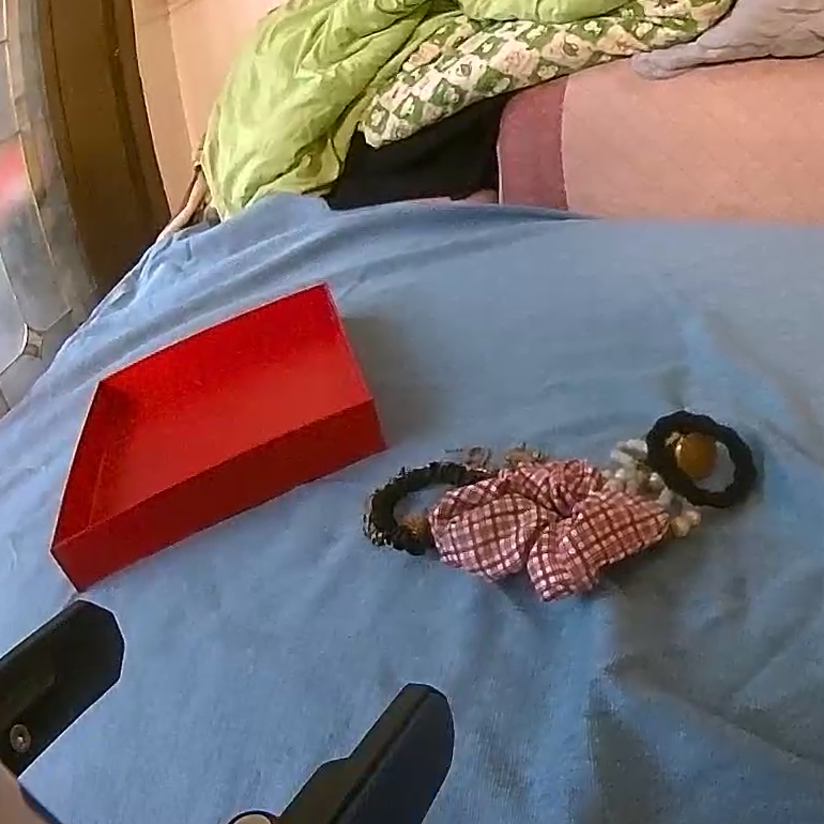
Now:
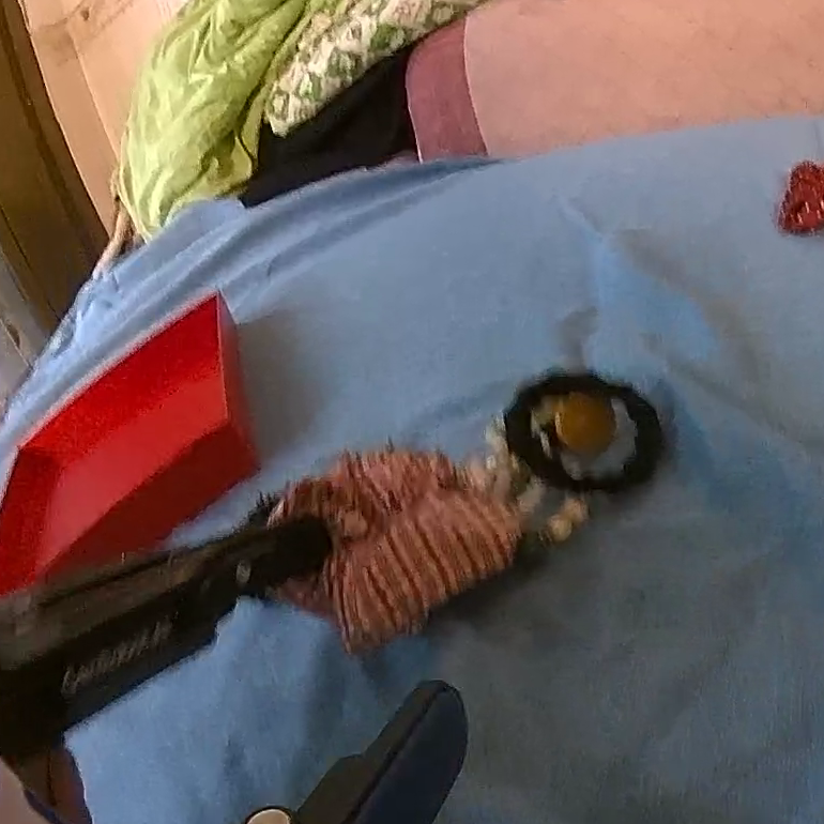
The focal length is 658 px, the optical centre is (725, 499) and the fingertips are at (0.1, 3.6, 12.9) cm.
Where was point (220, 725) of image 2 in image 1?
[370, 649]
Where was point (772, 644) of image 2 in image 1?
out of view
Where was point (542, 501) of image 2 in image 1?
[669, 505]
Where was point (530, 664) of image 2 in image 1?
[662, 615]
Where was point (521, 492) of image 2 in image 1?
[655, 497]
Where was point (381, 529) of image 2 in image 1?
[547, 508]
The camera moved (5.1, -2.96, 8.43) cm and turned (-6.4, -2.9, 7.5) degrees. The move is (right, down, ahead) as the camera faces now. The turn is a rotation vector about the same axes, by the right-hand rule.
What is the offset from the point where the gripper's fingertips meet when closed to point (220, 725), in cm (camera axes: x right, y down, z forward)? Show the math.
Match in image 1: (370, 649)
Lens distortion: too large to triangulate
Depth by eye ≈ 17.7 cm
Right of the camera ≈ -18.5 cm
Down from the camera ≈ 8.3 cm
From the fingertips = (right, down, depth) - fingertips = (-18.5, 8.3, 17.7) - (0.1, 3.6, 12.9) = (-18.6, 4.7, 4.8) cm
Between the fingers? no
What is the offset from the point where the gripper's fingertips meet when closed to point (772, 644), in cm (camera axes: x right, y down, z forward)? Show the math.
Match in image 1: out of view, so can't triangulate
Depth by eye ≈ 18.4 cm
Right of the camera = (x - centre x) · depth / focal length = (772 - 725) · 18.4 / 658 = 1.3 cm
Down from the camera = (y - centre y) · depth / focal length = (644 - 499) · 18.4 / 658 = 4.1 cm
From the fingertips = (right, down, depth) - fingertips = (1.3, 4.1, 18.4) - (0.1, 3.6, 12.9) = (1.2, 0.5, 5.5) cm
Between the fingers? no
